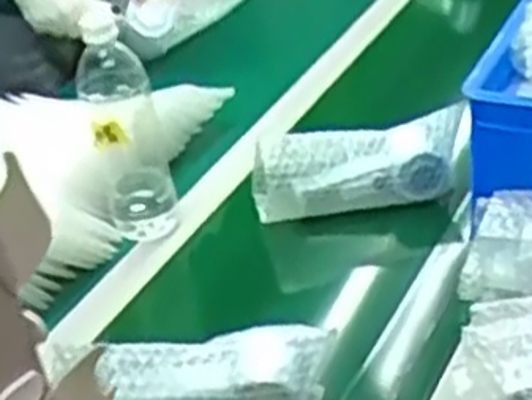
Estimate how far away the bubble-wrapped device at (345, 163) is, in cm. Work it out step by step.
Edge pixels: (251, 188), (459, 150)
True span ≈ 20.9 cm
Span in pixels = √((459 - 251)² + (188 - 150)²) = 211 px
Focal length ≈ 1010 px
Distance = focal length · true span / span in pixels = 1010 · 20.9 / 211 = 100.0 cm
